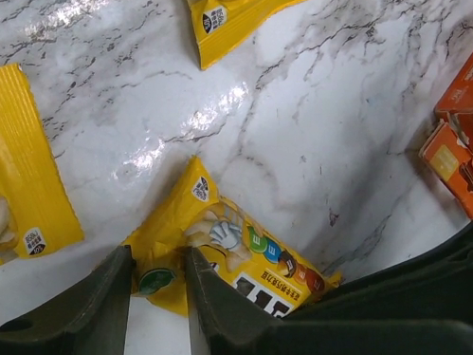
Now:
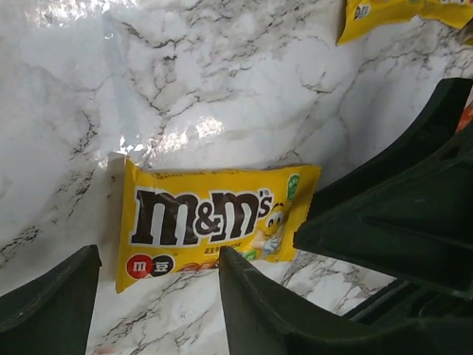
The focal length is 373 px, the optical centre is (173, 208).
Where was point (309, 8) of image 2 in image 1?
[133, 38]
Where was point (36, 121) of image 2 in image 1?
out of view
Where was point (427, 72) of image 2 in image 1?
[378, 47]
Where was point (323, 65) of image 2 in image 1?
[191, 103]
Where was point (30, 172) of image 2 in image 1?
out of view
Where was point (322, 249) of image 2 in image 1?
moved
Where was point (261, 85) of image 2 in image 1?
[92, 167]
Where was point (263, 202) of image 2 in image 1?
moved
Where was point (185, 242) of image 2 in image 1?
moved
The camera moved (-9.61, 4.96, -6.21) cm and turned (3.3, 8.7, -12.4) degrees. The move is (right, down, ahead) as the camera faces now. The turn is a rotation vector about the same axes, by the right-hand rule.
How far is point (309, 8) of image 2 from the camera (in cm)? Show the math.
In image 1: (133, 38)
Lens distortion: small
Without the rotation = (133, 38) rotated by (-3.3, -8.7, 12.4) degrees = (112, 49)
Disparity in x = 112 - 309 = -197 px
Pixels from centre = 112 - 173 = -61 px
Depth = (focal length * move right - pixels from centre * move ahead) / disparity = (373 * (-9.61) - (-61) * (-6.21)) / (-197) = (-3584.53 - 378.81) / (-197) = -3963.34 / (-197) = 20.1 cm
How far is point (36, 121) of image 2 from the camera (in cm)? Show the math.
In image 1: out of view, so can't triangulate
Depth: about 15.1 cm
